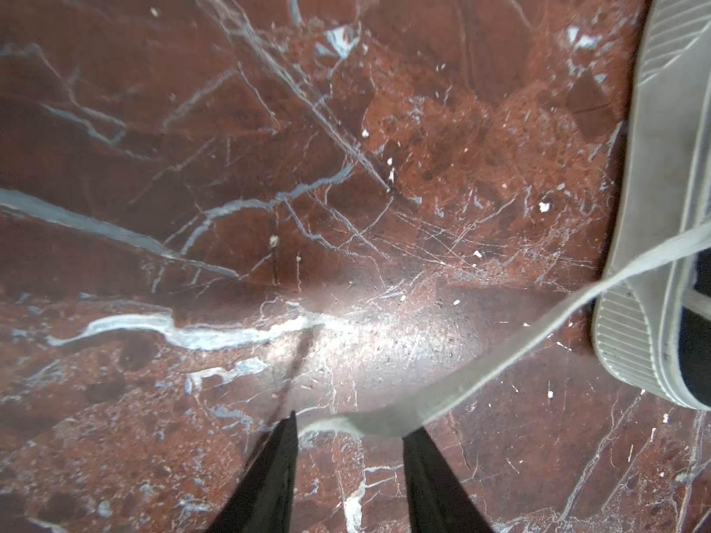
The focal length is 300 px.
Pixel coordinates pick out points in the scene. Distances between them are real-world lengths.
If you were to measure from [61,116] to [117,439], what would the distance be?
0.128m

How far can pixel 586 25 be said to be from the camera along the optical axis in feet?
0.458

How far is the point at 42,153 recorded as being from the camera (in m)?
0.104

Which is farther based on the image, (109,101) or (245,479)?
(109,101)

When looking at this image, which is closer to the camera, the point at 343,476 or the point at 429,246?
the point at 429,246

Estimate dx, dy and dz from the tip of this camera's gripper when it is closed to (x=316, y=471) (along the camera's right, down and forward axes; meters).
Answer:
(-0.019, 0.056, 0.072)

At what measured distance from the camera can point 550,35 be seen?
0.137 metres

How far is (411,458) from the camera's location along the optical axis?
8.3 cm

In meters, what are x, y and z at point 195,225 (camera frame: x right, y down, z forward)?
(-0.066, -0.016, 0.122)

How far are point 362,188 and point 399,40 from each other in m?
0.057

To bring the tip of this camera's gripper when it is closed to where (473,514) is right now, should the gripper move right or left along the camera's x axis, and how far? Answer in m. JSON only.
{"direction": "right", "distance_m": 0.026}

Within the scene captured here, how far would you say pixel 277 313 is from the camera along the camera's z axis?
0.455 feet

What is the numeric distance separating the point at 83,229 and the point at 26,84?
47 millimetres

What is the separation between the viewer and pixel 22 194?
0.346ft

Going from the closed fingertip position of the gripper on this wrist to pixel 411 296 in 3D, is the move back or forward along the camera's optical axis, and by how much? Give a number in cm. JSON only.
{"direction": "forward", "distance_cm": 5.9}

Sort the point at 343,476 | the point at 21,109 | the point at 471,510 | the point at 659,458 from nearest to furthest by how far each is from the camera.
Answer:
the point at 471,510, the point at 21,109, the point at 343,476, the point at 659,458

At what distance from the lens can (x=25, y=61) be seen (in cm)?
9.7

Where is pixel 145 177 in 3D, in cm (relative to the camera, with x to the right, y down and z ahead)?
(-8.1, -3.2, 11.3)

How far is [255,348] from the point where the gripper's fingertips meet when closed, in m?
0.066

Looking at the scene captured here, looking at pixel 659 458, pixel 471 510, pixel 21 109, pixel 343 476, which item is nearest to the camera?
pixel 471 510

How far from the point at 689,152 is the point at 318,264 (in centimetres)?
16.8

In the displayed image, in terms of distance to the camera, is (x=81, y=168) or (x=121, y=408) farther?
(x=121, y=408)

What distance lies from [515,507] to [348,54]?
0.282m

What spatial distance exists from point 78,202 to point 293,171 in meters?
0.081

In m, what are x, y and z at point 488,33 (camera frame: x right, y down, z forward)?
(0.057, -0.094, 0.130)

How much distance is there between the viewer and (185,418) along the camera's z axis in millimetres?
141

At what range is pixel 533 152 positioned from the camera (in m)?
0.149
